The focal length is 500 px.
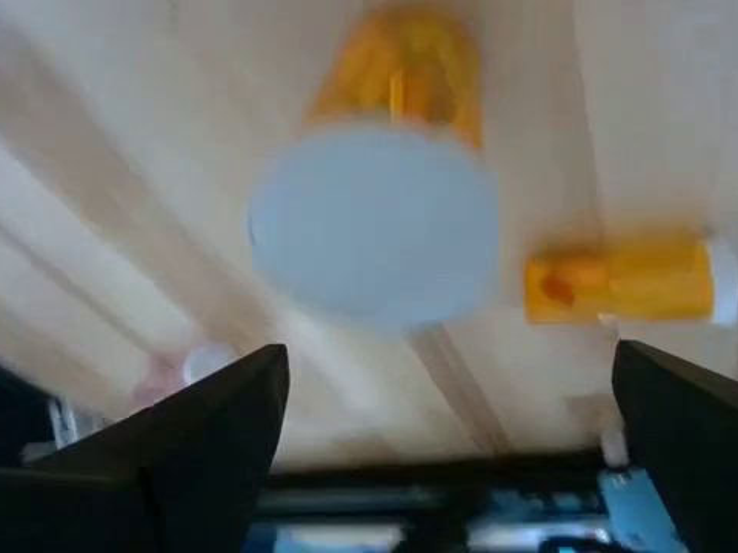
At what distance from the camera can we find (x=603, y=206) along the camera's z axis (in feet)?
0.499

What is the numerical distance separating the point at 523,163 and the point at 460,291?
74mm

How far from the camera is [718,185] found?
140 mm

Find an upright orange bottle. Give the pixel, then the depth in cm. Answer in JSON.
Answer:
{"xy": [378, 200], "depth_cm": 7.6}

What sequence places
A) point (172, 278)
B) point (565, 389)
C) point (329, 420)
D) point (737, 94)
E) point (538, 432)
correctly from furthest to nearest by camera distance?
point (329, 420) > point (538, 432) > point (565, 389) > point (172, 278) > point (737, 94)

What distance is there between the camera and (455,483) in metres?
0.298

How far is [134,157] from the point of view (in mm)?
166

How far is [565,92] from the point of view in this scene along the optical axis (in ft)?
0.418

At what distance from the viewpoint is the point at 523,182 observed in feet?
0.492

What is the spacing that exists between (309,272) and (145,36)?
91 mm

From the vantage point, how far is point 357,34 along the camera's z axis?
0.125 metres

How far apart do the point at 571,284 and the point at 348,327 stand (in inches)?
3.90

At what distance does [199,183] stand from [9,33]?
0.197 ft

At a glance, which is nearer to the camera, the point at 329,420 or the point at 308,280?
the point at 308,280

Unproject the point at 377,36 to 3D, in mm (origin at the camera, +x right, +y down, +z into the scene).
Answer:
(2, -59, 122)

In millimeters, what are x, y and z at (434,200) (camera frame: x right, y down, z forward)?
(10, -11, 74)

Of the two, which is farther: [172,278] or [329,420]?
[329,420]

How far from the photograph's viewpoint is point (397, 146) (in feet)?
0.228
